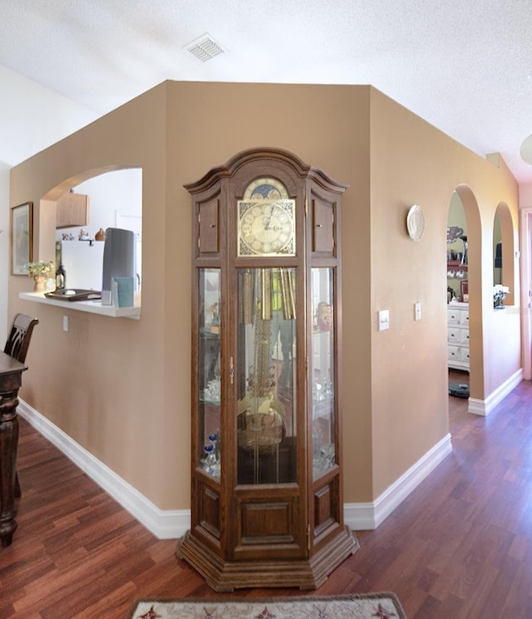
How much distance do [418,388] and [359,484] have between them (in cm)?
83

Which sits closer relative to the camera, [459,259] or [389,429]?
[389,429]

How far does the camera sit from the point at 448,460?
9.59 ft

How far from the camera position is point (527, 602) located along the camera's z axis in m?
1.63

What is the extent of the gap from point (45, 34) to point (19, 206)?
1.51 m

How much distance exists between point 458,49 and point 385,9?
655mm

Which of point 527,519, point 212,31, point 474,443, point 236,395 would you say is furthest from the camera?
point 474,443

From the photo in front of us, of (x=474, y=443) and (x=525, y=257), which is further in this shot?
(x=525, y=257)

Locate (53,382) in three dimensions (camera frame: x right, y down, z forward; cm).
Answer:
(-181, 63, 324)

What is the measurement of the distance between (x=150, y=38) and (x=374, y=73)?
1.71m

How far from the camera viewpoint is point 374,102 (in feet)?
6.79

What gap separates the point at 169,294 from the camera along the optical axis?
204 cm

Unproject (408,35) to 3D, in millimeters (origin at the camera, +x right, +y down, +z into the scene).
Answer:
(933, -1799, 2488)

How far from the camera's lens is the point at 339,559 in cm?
185

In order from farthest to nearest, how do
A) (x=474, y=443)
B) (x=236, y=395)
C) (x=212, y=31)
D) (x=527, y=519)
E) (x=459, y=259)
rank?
(x=459, y=259) > (x=474, y=443) > (x=212, y=31) > (x=527, y=519) > (x=236, y=395)

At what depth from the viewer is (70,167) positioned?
2886 mm

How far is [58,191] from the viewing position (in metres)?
3.27

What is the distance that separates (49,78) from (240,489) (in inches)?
166

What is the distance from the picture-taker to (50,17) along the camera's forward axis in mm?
2806

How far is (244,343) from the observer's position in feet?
5.81

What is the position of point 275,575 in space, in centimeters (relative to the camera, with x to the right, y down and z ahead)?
(5, 121, 172)

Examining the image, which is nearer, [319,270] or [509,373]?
[319,270]

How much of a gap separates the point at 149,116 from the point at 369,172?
125 centimetres
